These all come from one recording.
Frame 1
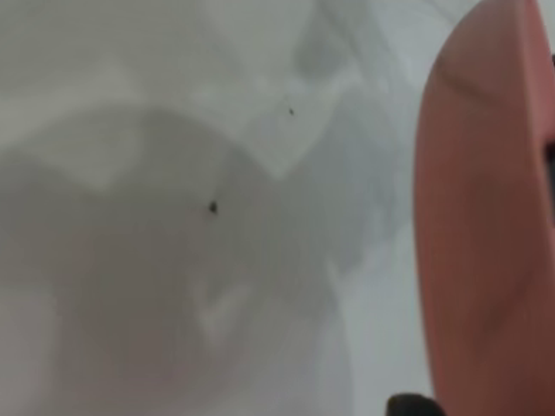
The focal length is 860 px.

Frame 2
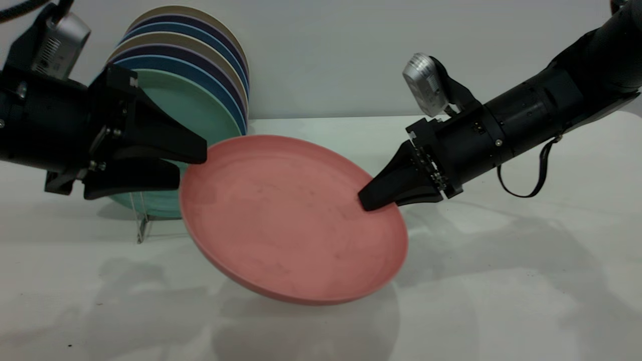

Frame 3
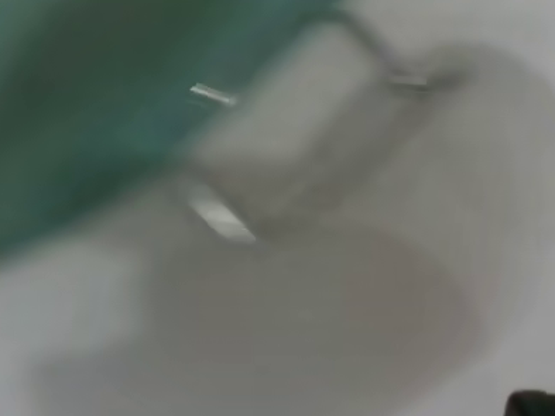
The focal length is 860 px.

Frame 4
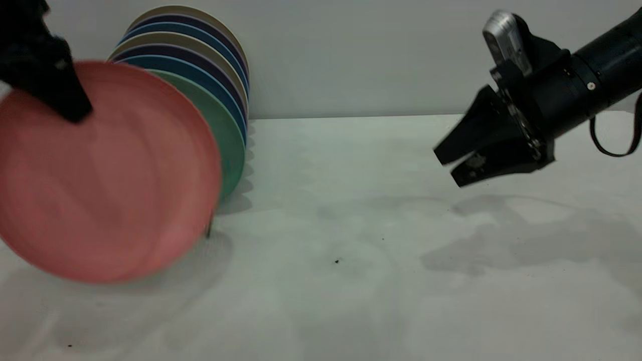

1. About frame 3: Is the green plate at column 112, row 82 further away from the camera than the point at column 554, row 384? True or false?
False.
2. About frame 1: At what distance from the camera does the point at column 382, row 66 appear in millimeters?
438 mm.
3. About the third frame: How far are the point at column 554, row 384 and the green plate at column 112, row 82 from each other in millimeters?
204 mm.
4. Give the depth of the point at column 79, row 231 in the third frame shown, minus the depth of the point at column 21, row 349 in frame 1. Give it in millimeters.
57 mm.
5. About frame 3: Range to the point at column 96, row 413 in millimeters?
325 mm.
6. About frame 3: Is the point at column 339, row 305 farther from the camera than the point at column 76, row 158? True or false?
True.
